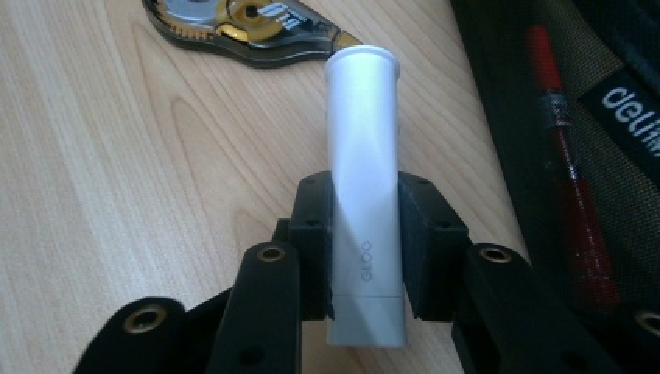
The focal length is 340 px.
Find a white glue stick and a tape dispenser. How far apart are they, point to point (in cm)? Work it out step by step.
White glue stick: at (361, 173), depth ~ 9.4 cm
Tape dispenser: at (251, 24), depth ~ 14.3 cm
Gap in the image plane ~ 7.8 cm
Depth gap = 14.3 - 9.4 = 4.9 cm
Total distance = sqrt(gap in the image plane**2 + depth gap**2) = sqrt(7.8**2 + 4.9**2) = 9.2 cm
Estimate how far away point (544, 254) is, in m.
0.112
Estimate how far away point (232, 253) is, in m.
0.116
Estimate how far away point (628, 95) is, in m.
0.067
